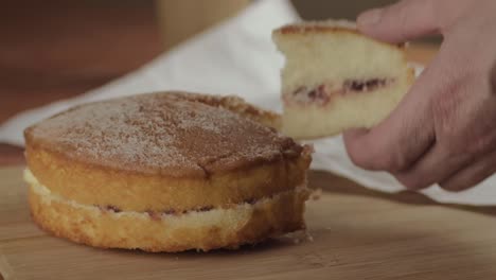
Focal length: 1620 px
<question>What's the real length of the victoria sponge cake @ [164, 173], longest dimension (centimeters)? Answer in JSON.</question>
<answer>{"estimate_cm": 17.6}</answer>
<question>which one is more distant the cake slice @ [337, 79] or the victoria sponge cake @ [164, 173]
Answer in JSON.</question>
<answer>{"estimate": "cake slice"}</answer>
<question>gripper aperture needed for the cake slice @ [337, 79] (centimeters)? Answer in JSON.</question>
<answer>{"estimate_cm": 8.4}</answer>
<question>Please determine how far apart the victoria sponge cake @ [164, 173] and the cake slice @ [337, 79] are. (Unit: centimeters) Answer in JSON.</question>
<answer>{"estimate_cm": 25.4}</answer>
